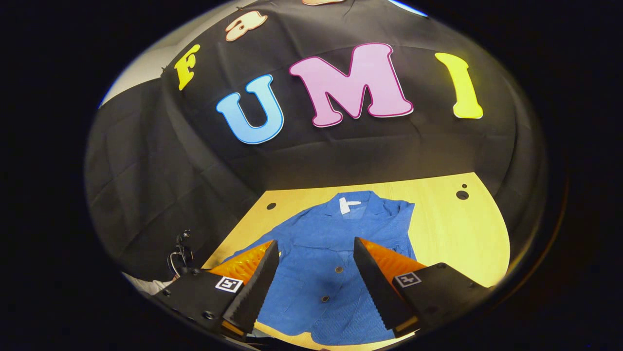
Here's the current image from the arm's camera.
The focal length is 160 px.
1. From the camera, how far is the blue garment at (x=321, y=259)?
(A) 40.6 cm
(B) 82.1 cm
A
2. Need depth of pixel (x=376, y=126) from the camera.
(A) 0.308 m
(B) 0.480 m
B
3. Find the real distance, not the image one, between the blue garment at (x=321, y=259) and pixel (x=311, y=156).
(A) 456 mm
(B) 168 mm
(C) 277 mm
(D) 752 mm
A
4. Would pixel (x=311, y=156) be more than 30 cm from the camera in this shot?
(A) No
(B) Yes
B
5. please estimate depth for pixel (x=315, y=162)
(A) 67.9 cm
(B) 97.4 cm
A
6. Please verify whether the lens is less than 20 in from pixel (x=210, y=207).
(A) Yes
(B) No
B
